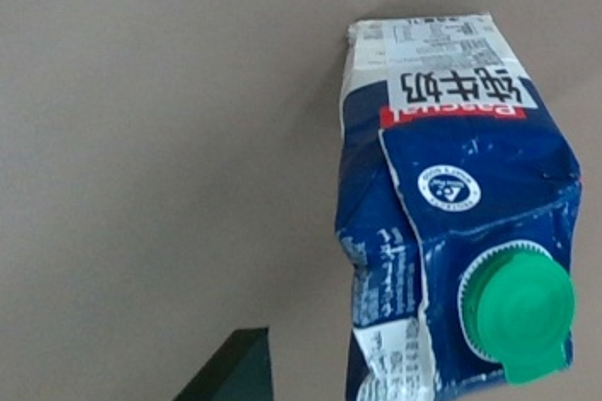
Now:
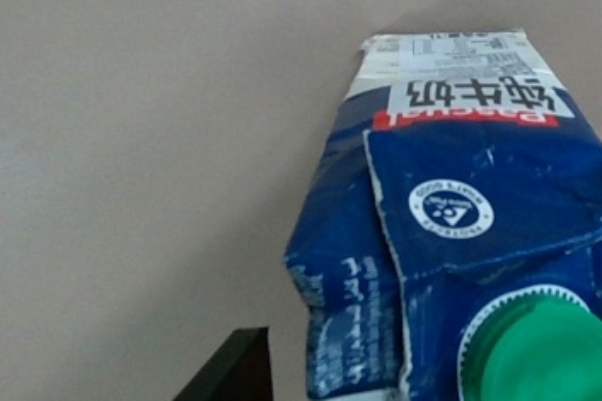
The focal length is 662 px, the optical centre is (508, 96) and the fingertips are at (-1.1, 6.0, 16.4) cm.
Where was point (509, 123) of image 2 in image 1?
[487, 117]
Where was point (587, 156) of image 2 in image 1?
[548, 142]
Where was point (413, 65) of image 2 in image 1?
[398, 54]
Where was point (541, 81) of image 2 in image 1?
[509, 71]
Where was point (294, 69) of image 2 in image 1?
[288, 52]
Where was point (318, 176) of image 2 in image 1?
[345, 164]
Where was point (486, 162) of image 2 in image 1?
[472, 150]
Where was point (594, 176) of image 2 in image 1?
[553, 158]
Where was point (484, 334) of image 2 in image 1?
[477, 278]
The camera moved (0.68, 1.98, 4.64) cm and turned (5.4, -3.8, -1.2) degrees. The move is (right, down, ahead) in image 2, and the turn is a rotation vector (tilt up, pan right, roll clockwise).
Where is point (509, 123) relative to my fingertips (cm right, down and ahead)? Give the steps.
Same point in image 1: (487, 117)
Lens distortion: small
With the camera's turn undone = (487, 117) rotated by (-5.4, 3.8, 1.2) degrees = (530, 180)
Disparity in y = 180 - 123 = 57 px
Pixels from centre = 180 - 96 = 84 px
Depth = (focal length · move down - pixels from centre · move ahead) / disparity = (662 · 1.98 - 84 · 4.64) / 57 = (1310.76 - 389.76) / 57 = 921 / 57 = 16.2 cm
Right of the camera = (x - centre x) · depth / focal length = (509 - 508) · 16.2 / 662 = 0.0 cm
Down from the camera = (y - centre y) · depth / focal length = (123 - 96) · 16.2 / 662 = 0.7 cm
From the fingertips = (right, down, depth) - fingertips = (0.0, 0.7, 16.2) - (-1.1, 6.0, 16.4) = (1.1, -5.3, -0.2) cm
Would closing now pinch that exact spot? no
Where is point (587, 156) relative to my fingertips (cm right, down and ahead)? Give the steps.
Same point in image 1: (548, 142)
Lens distortion: small
With the camera's turn undone = (548, 142) rotated by (-5.4, 3.8, 1.2) degrees = (591, 207)
Disparity in y = 207 - 156 = 51 px
Pixels from centre = 207 - 96 = 111 px
Depth = (focal length · move down - pixels from centre · move ahead) / disparity = (662 · 1.98 - 111 · 4.64) / 51 = (1310.76 - 515.04) / 51 = 795.72 / 51 = 15.6 cm
Right of the camera = (x - centre x) · depth / focal length = (587 - 508) · 15.6 / 662 = 1.9 cm
Down from the camera = (y - centre y) · depth / focal length = (156 - 96) · 15.6 / 662 = 1.4 cm
From the fingertips = (right, down, depth) - fingertips = (1.9, 1.4, 15.6) - (-1.1, 6.0, 16.4) = (3.0, -4.6, -0.8) cm
Would closing now pinch that exact spot? no
